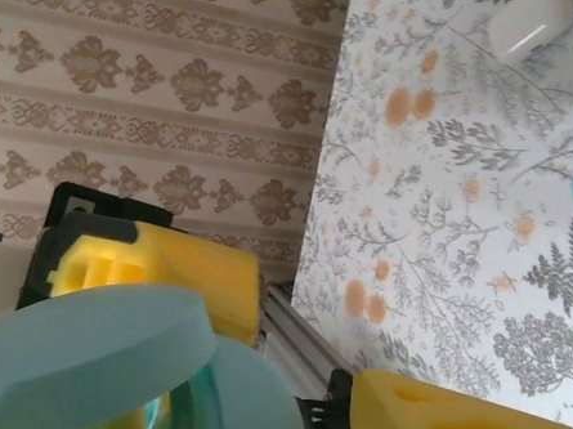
In a re-render with exponential distance fog, which would show stronger contrast, the pale earbud near [533, 19] or the lid?
Answer:
The lid
If the wrist camera rolled 180 degrees about its lens axis, on which side of the pale earbud near [533, 19] would the lid appear, left or right?
Answer:
Right
Would a small pan to the right move the lid closer to the edge of the picture?
Answer:
Yes
When laying out callouts, which side of the pale earbud near [533, 19], right or left, is nearer the gripper?
Answer:
Left
